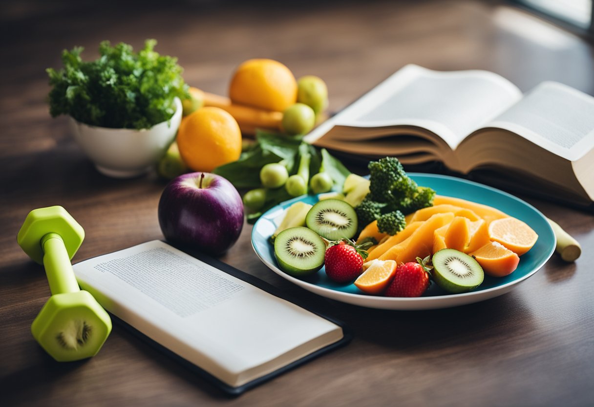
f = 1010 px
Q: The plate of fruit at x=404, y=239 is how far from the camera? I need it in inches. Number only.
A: 35.6
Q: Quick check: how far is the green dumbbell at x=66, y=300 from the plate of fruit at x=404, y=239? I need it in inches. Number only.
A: 11.9
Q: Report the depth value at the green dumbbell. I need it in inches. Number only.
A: 30.7
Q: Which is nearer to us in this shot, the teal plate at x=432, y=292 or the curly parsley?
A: teal plate
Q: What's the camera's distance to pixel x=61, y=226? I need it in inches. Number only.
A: 36.1
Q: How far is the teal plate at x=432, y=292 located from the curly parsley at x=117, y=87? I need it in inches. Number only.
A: 16.5
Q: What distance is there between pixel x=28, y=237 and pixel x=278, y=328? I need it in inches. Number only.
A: 10.1
